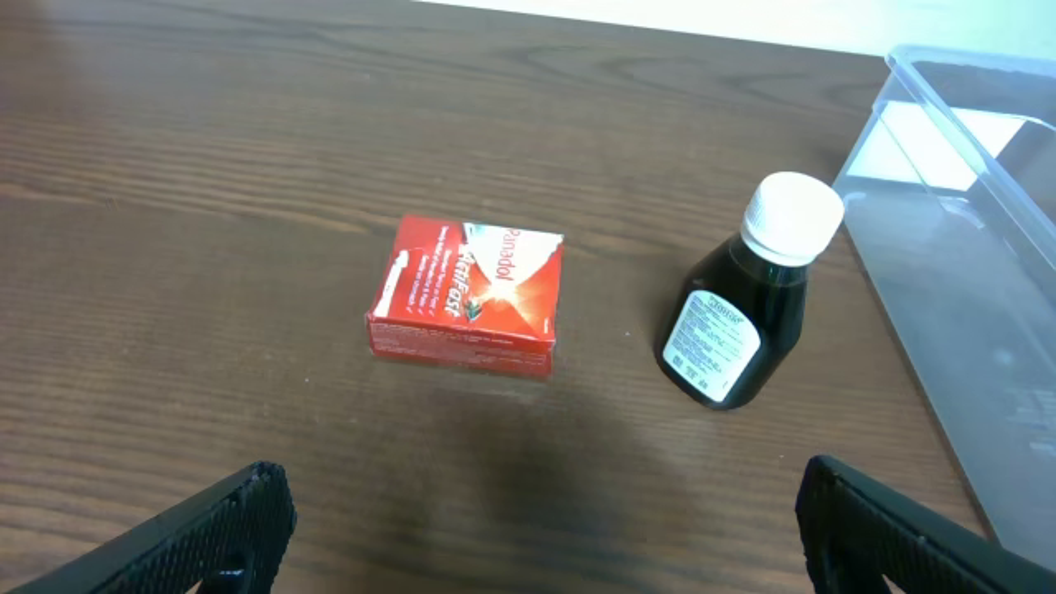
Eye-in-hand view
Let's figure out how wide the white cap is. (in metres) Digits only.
0.029
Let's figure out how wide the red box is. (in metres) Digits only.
0.079
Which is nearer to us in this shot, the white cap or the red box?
white cap
